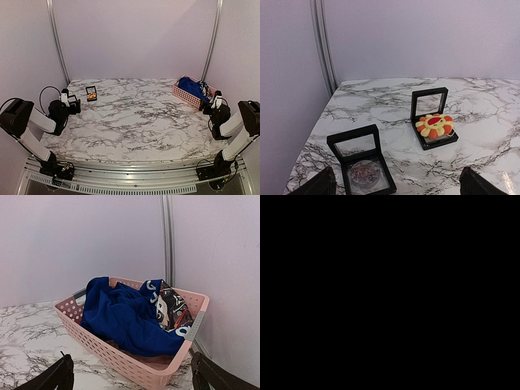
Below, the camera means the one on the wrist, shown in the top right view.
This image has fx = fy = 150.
To line up with the brooch @ column 435, row 125, the gripper must shift right.
Seen from the wrist camera, the small black box @ column 426, row 145 is offset from the fingertips by 49 mm right.
